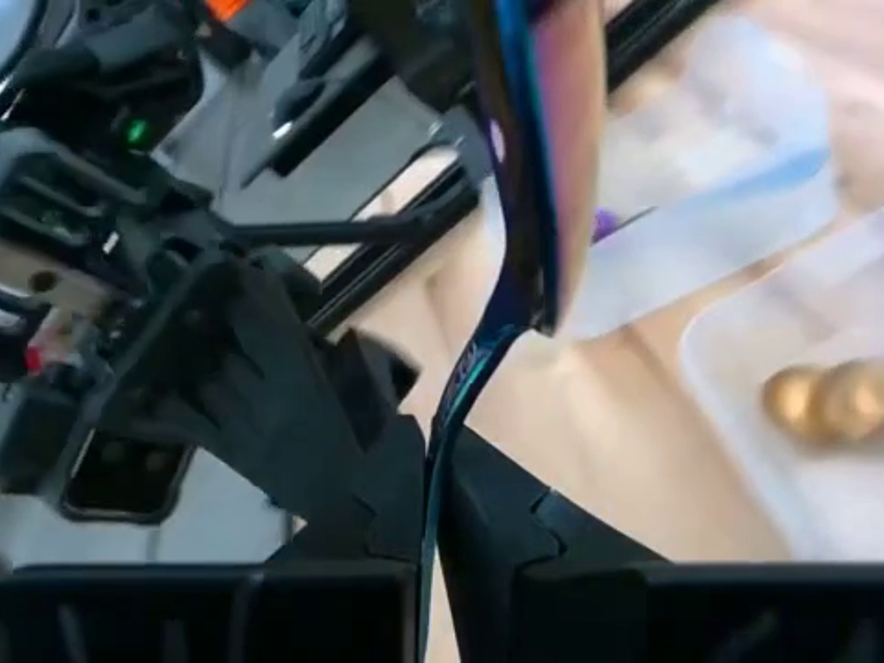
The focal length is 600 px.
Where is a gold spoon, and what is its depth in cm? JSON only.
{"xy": [833, 404], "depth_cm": 28.1}
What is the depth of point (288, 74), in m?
1.10
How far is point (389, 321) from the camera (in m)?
0.62
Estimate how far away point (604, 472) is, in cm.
36.4
